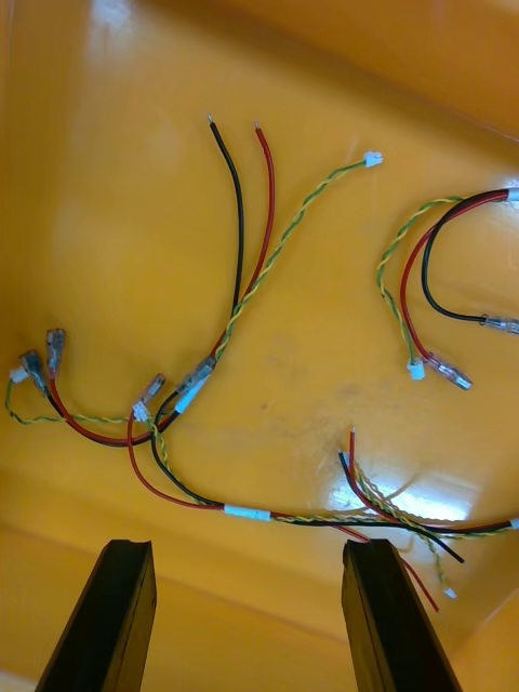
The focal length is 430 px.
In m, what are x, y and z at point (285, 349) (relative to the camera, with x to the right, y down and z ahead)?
(0.015, 0.002, 0.180)

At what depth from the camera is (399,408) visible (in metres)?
0.187

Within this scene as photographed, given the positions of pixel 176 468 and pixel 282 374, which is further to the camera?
pixel 176 468

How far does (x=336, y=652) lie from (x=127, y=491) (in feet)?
0.535

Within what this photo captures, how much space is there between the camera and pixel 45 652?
200 mm

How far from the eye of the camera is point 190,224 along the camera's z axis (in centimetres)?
16.2

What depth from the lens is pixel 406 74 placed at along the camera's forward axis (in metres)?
0.128

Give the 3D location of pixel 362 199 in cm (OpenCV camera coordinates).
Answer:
(4.1, -5.3, 15.3)

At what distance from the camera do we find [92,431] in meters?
0.206

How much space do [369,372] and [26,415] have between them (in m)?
0.161

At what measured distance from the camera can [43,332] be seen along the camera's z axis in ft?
0.611

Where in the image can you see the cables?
(247, 513)

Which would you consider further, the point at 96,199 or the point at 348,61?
the point at 96,199

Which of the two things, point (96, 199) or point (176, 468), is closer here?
point (96, 199)

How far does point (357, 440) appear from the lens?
0.644 ft

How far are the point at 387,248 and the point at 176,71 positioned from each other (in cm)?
9.6

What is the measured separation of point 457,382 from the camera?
0.174m

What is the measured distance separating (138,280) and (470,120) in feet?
0.432
